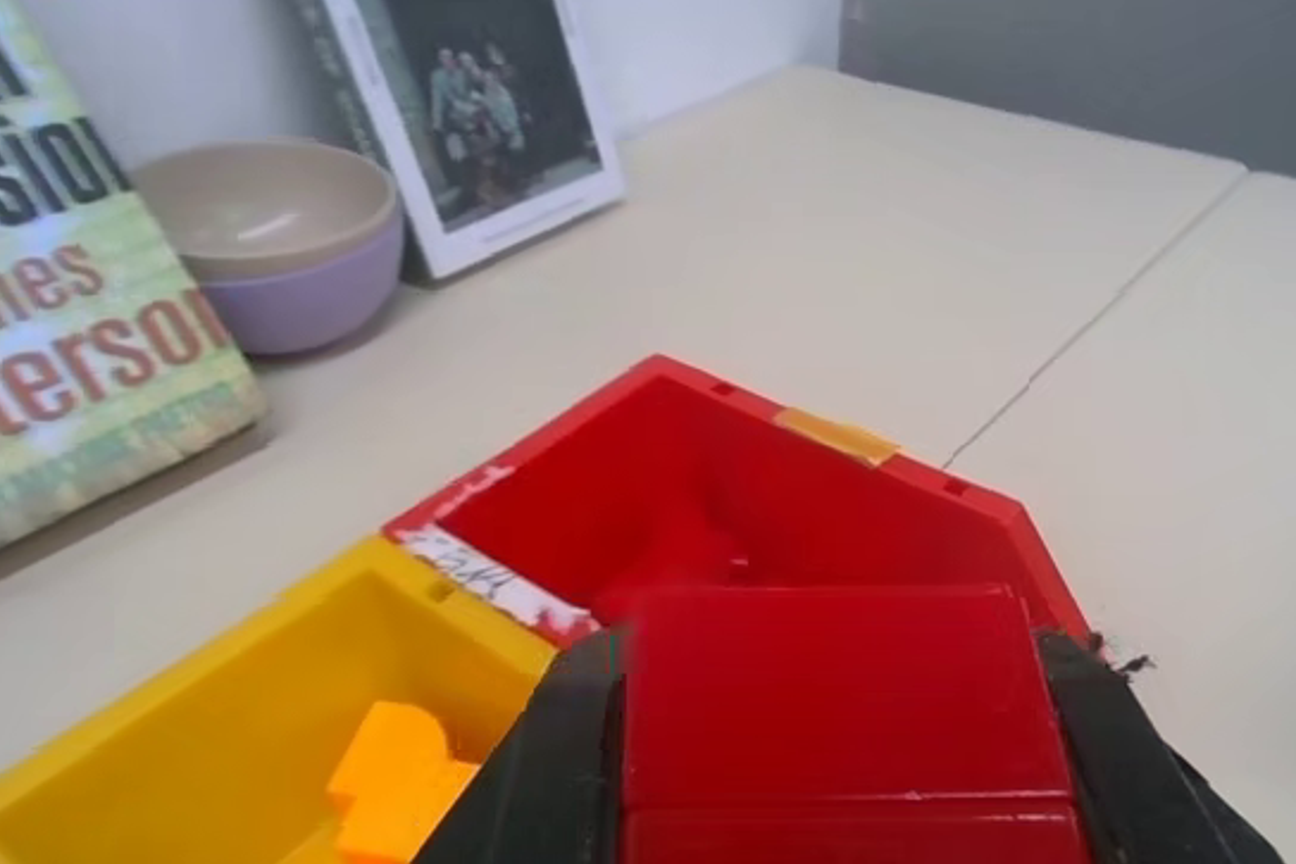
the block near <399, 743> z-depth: 26.1 cm
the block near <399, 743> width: 3.0 cm
